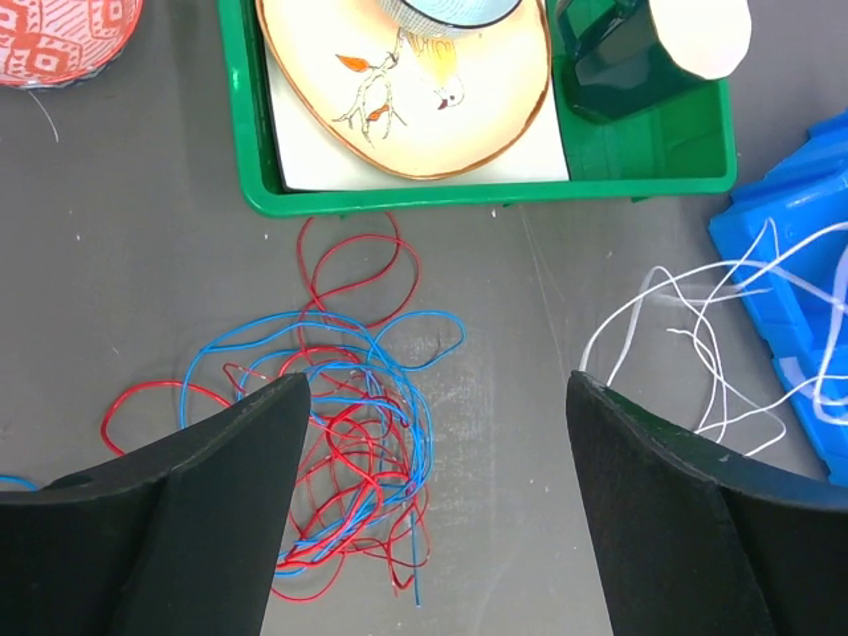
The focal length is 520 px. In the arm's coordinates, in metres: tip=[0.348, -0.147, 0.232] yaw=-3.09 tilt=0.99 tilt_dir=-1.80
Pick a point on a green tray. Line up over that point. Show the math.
Green tray: pixel (676, 149)
Where the gripper would land: (315, 366)
Offset right in the image ≈ 0.299 m
Offset up in the image ≈ 0.181 m
Image right, in the arm's axes = (cos(yaw), sin(yaw)) = (cos(-3.09), sin(-3.09)) = (-0.999, -0.052)
Image up, in the arm's axes = (-sin(yaw), cos(yaw)) = (0.052, -0.999)
Move = offset right × image right + offset up × image up = 0.299 × (-0.999, -0.052) + 0.181 × (0.052, -0.999) = (-0.289, -0.196) m
Goal = tip + move = (0.348, -0.147) + (-0.289, -0.196) = (0.059, -0.343) m
Distance to move = √((-0.289)² + (-0.196)²) = 0.349 m
Already lined up (within 0.02 m)? 0.349 ≥ 0.02, so no
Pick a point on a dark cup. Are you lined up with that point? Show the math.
Dark cup: pixel (623, 72)
Where the gripper would land: (315, 366)
Offset right in the image ≈ 0.191 m
Offset up in the image ≈ 0.197 m
Image right, in the arm's axes = (cos(yaw), sin(yaw)) = (cos(-3.09), sin(-3.09)) = (-0.999, -0.052)
Image up, in the arm's axes = (-sin(yaw), cos(yaw)) = (0.052, -0.999)
Move = offset right × image right + offset up × image up = 0.191 × (-0.999, -0.052) + 0.197 × (0.052, -0.999) = (-0.181, -0.207) m
Goal = tip + move = (0.348, -0.147) + (-0.181, -0.207) = (0.167, -0.354) m
Distance to move = √((-0.181)² + (-0.207)²) = 0.275 m
Lined up (within 0.02 m)? 0.275 ≥ 0.02, so no
